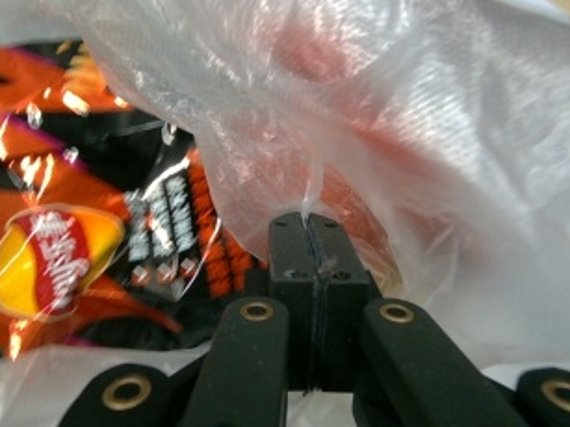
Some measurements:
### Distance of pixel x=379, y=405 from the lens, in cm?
around 7.2 cm

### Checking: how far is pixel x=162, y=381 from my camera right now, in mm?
around 59 mm

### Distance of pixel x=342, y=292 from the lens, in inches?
around 3.2 in

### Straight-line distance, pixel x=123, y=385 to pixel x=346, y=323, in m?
around 0.043 m

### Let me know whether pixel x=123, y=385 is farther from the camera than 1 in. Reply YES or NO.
YES

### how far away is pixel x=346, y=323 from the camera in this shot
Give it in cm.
around 8.1 cm

